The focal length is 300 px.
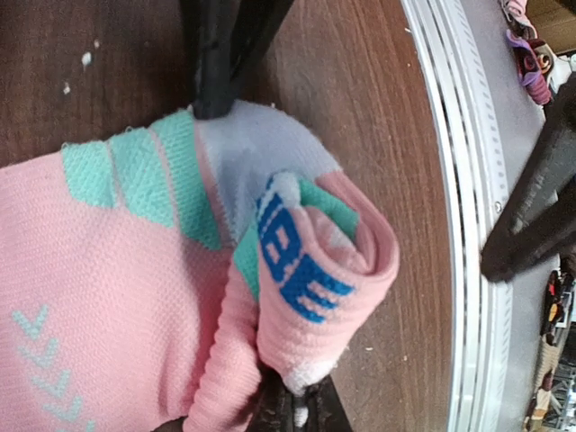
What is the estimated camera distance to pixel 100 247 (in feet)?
0.199

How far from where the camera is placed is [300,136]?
0.084 meters

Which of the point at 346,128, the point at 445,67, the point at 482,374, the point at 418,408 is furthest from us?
the point at 482,374

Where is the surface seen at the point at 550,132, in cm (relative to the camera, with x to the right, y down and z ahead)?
(8.0, -2.9, 6.9)

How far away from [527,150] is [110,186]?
446mm

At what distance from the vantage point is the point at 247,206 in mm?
78

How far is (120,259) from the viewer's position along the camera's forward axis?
6.3 centimetres

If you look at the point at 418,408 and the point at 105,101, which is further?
the point at 418,408

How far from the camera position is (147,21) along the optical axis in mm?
81

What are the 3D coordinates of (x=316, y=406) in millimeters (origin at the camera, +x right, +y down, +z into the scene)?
(5, 47, 70)

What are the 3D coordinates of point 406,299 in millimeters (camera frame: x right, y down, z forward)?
(58, 39, 149)

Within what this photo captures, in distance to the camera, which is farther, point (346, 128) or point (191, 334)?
point (346, 128)

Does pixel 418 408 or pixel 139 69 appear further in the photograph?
pixel 418 408

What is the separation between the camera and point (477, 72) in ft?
0.748

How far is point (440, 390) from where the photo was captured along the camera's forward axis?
0.175 meters

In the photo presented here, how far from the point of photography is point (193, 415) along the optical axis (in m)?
0.073

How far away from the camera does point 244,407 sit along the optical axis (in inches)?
2.90

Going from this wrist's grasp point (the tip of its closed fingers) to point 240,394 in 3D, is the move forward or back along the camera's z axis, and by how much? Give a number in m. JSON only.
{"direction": "back", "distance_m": 0.021}

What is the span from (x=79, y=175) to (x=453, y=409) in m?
0.271

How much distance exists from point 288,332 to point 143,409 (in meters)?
0.050

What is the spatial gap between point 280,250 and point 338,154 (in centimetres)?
7.2

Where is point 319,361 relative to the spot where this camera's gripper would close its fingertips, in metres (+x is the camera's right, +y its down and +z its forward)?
(0.005, -0.019, -0.023)

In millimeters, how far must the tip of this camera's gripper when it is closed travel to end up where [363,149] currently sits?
101

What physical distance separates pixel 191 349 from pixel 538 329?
517 mm

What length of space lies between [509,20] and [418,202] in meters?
0.573

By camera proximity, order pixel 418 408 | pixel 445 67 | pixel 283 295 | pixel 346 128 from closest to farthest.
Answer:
1. pixel 283 295
2. pixel 346 128
3. pixel 418 408
4. pixel 445 67

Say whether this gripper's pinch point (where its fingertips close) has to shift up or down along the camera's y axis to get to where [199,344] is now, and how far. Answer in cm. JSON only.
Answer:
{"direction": "up", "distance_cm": 2.1}
